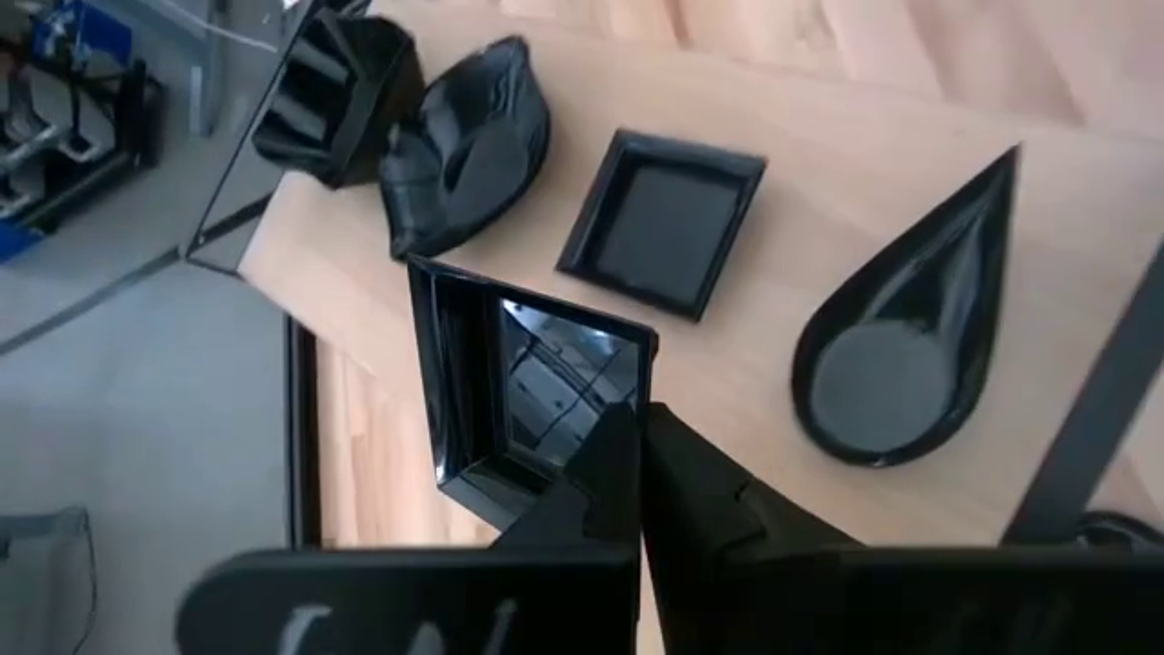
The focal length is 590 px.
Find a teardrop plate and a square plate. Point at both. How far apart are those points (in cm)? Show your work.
Teardrop plate: at (904, 317), depth: about 17.1 cm
Square plate: at (530, 401), depth: about 13.2 cm
Difference in the image plane: about 10.8 cm
Depth difference = 17.1 - 13.2 = 3.9 cm
Distance = sqrt(difference in the image plane^2 + depth difference^2) = sqrt(10.8^2 + 3.9^2) = 11.5 cm
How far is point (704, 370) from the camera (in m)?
0.216
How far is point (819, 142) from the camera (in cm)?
21.4
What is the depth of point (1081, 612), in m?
0.035
